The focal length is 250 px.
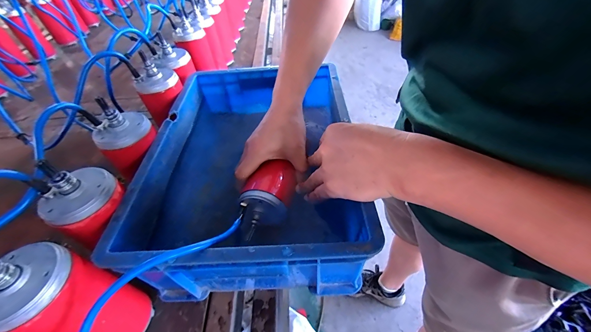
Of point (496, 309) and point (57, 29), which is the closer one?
point (496, 309)

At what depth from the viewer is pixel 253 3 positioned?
132.1cm

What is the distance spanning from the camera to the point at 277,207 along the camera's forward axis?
1.113 ft

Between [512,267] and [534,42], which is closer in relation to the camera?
[534,42]

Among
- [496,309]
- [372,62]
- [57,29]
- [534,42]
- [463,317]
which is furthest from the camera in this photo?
[372,62]

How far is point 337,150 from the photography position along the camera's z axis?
0.283 metres

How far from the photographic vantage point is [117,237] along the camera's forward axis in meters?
0.271

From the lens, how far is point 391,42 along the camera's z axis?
2.486 m

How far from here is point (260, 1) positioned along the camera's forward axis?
1331 millimetres

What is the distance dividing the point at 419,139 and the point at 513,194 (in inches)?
3.30

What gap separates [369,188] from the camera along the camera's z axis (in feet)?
0.880

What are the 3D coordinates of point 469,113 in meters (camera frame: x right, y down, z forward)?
(0.180, -0.055, 0.259)

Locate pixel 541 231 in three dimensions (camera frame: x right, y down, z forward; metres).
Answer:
(0.182, 0.049, 0.185)

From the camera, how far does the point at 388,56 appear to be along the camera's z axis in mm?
2354

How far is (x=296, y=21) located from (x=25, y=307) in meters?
0.431

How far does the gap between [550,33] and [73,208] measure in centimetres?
42.6

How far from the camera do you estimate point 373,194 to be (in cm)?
27.0

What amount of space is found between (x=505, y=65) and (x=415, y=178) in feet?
0.351

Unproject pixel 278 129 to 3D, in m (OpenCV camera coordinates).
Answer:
(-0.024, -0.054, 0.367)

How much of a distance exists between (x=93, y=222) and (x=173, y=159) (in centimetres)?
14.4

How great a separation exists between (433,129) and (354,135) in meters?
0.085

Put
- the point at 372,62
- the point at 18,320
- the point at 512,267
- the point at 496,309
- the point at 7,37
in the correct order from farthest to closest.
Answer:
the point at 372,62 → the point at 7,37 → the point at 496,309 → the point at 512,267 → the point at 18,320

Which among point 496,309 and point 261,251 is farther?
point 496,309
